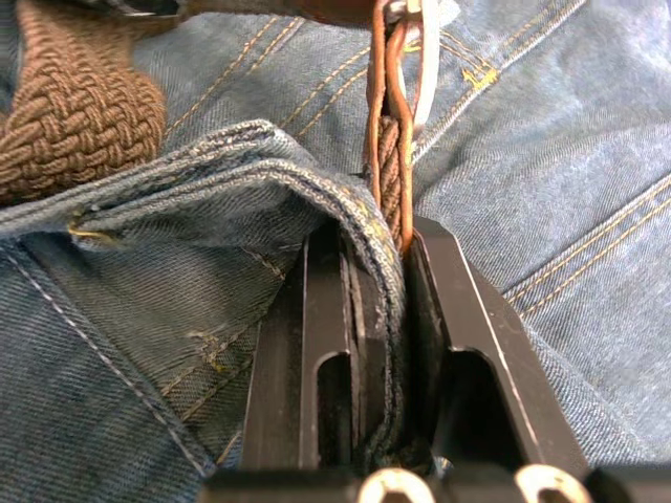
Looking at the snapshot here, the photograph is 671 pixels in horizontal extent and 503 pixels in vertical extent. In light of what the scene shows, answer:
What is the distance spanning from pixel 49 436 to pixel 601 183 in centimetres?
16.3

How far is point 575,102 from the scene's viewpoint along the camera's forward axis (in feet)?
0.493

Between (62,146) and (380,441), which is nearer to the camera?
(380,441)

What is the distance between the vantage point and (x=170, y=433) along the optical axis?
0.086 metres

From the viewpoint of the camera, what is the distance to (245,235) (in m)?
0.088

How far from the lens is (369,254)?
0.067m

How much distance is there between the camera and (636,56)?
167mm

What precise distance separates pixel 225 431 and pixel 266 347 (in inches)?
1.58

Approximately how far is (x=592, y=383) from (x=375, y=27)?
102 millimetres

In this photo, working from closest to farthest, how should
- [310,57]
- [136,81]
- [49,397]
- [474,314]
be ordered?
1. [474,314]
2. [49,397]
3. [136,81]
4. [310,57]

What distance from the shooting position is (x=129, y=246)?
0.083 m

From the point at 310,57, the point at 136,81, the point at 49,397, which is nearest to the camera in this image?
the point at 49,397

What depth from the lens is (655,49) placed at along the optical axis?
6.72 inches

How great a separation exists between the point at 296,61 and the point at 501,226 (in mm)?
90

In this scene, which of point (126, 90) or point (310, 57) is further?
point (310, 57)

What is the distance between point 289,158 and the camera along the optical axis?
7.2cm

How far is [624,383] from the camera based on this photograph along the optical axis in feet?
0.361

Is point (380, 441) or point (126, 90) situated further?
point (126, 90)

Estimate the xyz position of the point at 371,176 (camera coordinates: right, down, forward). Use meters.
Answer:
(0.006, -0.012, 0.074)

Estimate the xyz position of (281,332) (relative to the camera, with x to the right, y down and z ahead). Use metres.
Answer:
(-0.008, 0.013, 0.061)

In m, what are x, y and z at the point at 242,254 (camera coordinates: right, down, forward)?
(-0.023, 0.002, 0.103)

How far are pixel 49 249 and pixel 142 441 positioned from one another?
0.161 ft

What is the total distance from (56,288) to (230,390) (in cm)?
4.6
